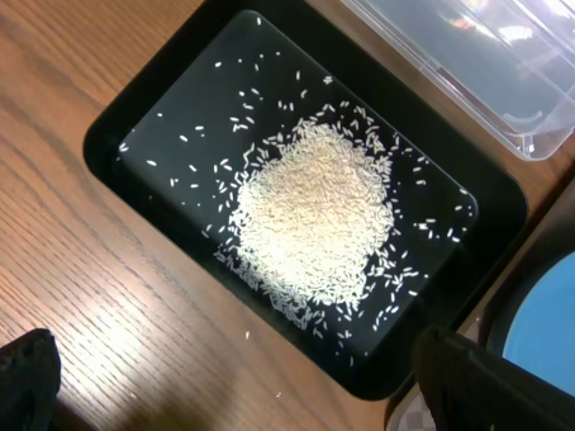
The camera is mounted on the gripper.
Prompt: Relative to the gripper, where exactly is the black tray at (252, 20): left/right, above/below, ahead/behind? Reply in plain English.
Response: 0.5 inches right, 2.3 inches up and 11.0 inches forward, relative to the hand.

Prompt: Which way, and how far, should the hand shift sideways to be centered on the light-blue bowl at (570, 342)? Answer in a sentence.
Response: It's 10.3 inches right.

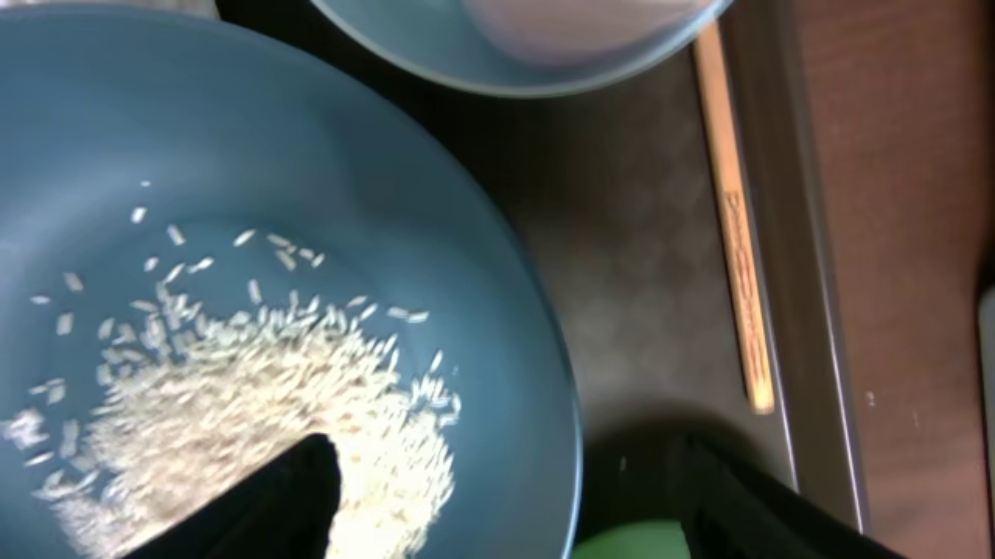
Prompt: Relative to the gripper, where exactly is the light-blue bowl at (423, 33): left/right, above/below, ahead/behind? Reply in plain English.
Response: 0.7 inches left, 2.9 inches up and 2.2 inches forward, relative to the hand.

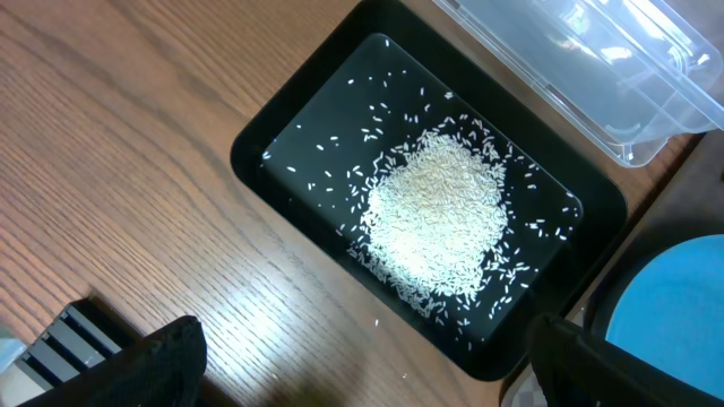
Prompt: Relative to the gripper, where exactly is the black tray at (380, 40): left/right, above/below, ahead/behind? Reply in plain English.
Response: 0.5 inches right, 2.4 inches up and 11.1 inches forward, relative to the hand.

